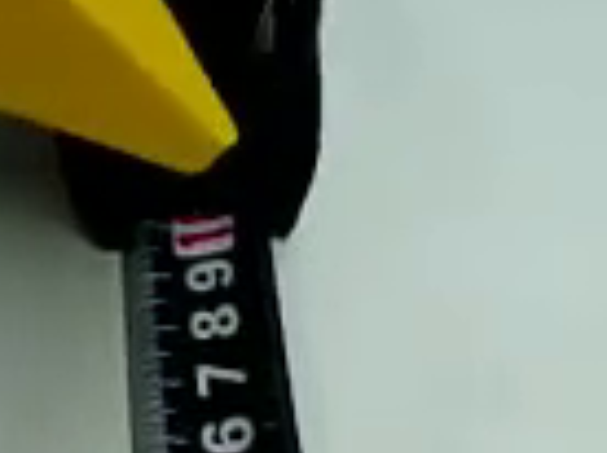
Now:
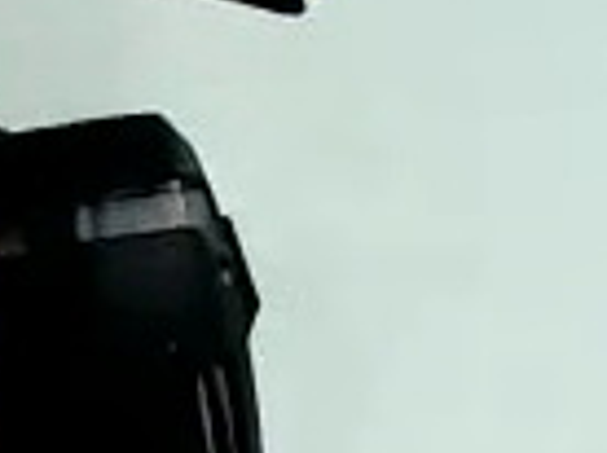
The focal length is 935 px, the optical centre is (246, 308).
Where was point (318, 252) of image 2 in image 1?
out of view
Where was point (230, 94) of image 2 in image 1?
out of view
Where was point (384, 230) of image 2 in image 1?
out of view
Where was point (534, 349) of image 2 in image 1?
out of view
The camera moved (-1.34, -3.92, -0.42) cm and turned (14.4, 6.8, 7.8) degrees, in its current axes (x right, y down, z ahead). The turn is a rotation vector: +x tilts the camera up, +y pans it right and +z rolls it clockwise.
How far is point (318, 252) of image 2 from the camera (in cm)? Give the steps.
In image 1: out of view, so can't triangulate
Depth by eye ≈ 25.2 cm
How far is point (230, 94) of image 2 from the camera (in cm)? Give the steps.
In image 1: out of view, so can't triangulate
Depth by eye ≈ 30.4 cm
